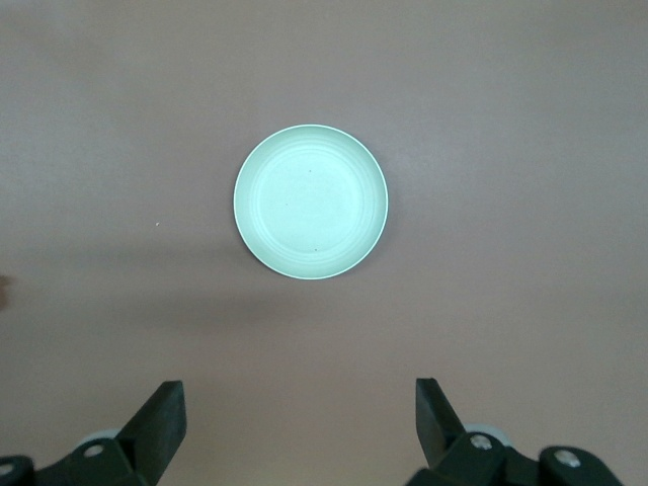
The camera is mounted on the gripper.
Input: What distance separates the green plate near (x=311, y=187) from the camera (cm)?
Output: 58.5 cm
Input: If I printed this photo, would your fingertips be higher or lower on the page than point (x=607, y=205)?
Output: Lower
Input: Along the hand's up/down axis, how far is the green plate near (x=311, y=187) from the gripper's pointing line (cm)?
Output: Up 9.5 cm
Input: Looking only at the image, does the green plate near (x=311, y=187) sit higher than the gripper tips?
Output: Yes
